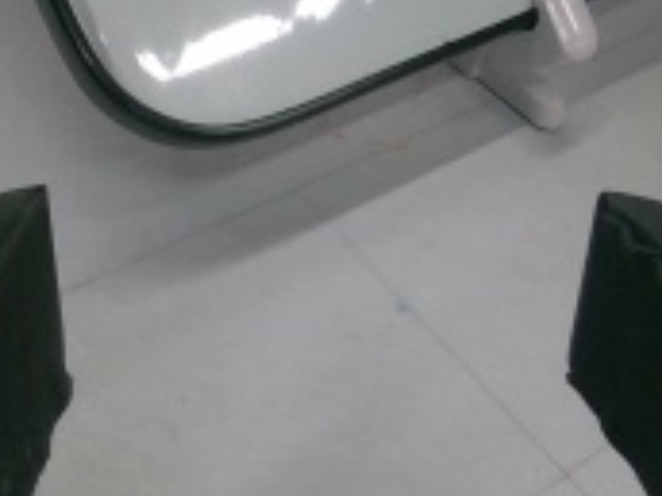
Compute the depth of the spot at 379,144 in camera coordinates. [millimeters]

225 millimeters

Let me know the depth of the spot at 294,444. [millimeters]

164 millimeters

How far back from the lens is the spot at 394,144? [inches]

8.9 inches

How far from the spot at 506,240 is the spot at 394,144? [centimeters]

4.0 centimeters

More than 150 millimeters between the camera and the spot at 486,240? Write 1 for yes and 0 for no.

1

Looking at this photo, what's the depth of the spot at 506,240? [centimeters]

20.8 centimeters

